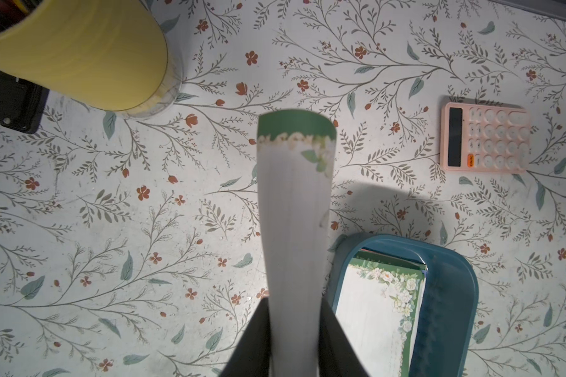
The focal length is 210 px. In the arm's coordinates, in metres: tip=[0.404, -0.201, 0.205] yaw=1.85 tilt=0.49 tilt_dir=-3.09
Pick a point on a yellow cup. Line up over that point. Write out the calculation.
Yellow cup: at (88, 49)
Where the gripper would land: (292, 307)
Gap right in the picture: about -0.133 m
Gap up in the picture: about 0.142 m
Picture right, in the arm's axes = (cos(yaw), sin(yaw)) = (cos(1.85), sin(1.85)) = (-0.276, 0.961)
Picture up, in the arm's axes = (-sin(yaw), cos(yaw)) = (-0.961, -0.276)
Move = gap right * picture right + gap up * picture up = -0.133 * (-0.276, 0.961) + 0.142 * (-0.961, -0.276) = (-0.100, -0.167) m
New position = tip + move = (0.404, -0.201) + (-0.100, -0.167) = (0.304, -0.368) m
Distance to move = sqrt((-0.100)^2 + (-0.167)^2) = 0.195 m
Already lined up (within 0.02 m)? 0.195 >= 0.02, so no
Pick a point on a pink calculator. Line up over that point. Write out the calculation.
Pink calculator: at (484, 143)
Where the gripper would land: (292, 307)
Gap right in the picture: about 0.284 m
Gap up in the picture: about 0.108 m
Picture right, in the arm's axes = (cos(yaw), sin(yaw)) = (cos(1.85), sin(1.85)) = (-0.276, 0.961)
Picture up, in the arm's axes = (-sin(yaw), cos(yaw)) = (-0.961, -0.276)
Move = gap right * picture right + gap up * picture up = 0.284 * (-0.276, 0.961) + 0.108 * (-0.961, -0.276) = (-0.182, 0.243) m
New position = tip + move = (0.404, -0.201) + (-0.182, 0.243) = (0.222, 0.042) m
Distance to move = sqrt((-0.182)^2 + 0.243^2) = 0.304 m
Already lined up (within 0.02 m)? 0.304 >= 0.02, so no
